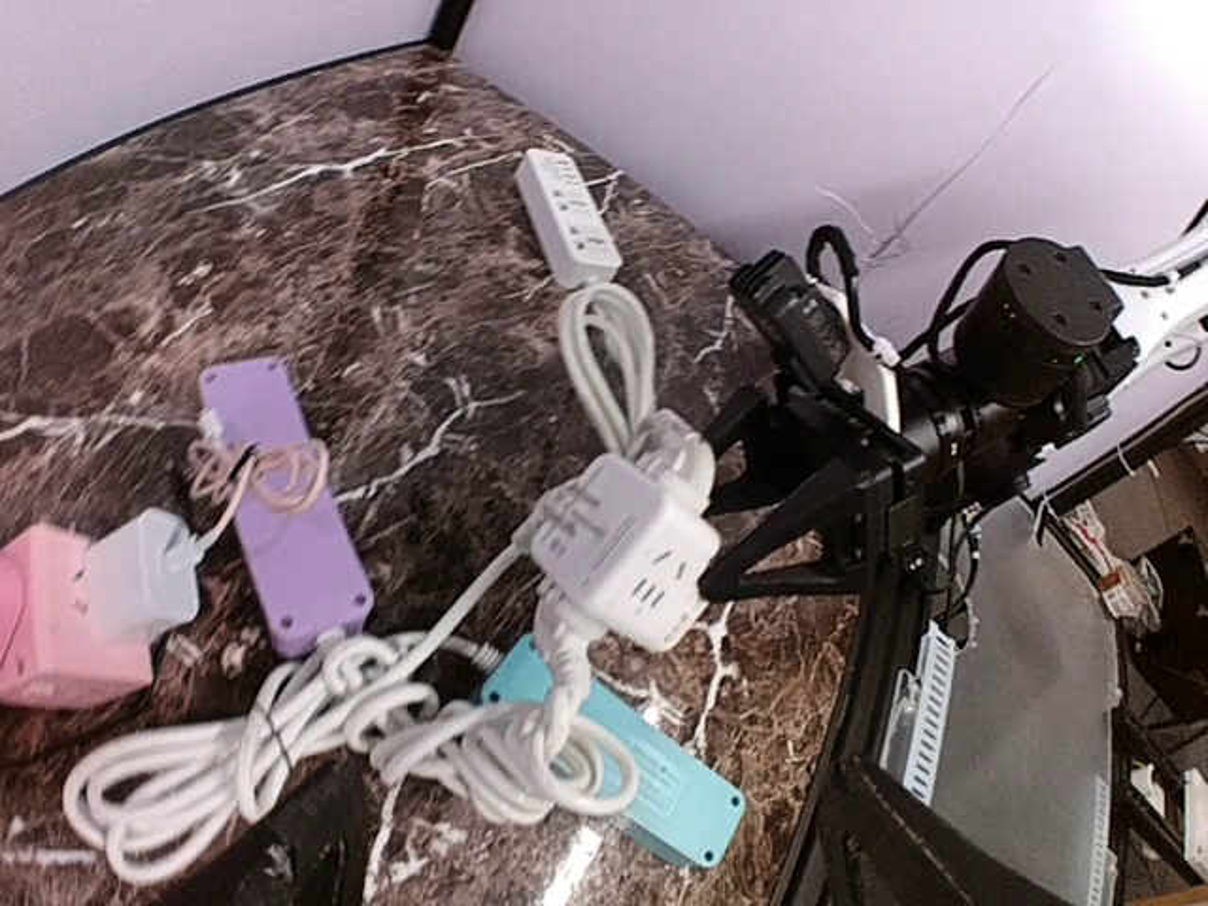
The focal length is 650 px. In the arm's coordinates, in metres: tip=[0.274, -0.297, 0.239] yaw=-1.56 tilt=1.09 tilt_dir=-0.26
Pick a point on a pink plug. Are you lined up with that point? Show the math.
Pink plug: pixel (57, 661)
Going straight down, the gripper lands at: (379, 820)
Gap right in the picture: about -0.141 m
Gap up in the picture: about 0.029 m
Picture right, in the arm's axes = (cos(yaw), sin(yaw)) = (cos(-1.56), sin(-1.56)) = (0.011, -1.000)
Picture up, in the arm's axes = (-sin(yaw), cos(yaw)) = (1.000, 0.011)
Move = gap right * picture right + gap up * picture up = -0.141 * (0.011, -1.000) + 0.029 * (1.000, 0.011) = (0.027, 0.141) m
New position = tip + move = (0.274, -0.297) + (0.027, 0.141) = (0.301, -0.156) m
Distance to move = sqrt(0.027^2 + 0.141^2) = 0.144 m
Lined up (within 0.02 m)? 0.144 >= 0.02, so no
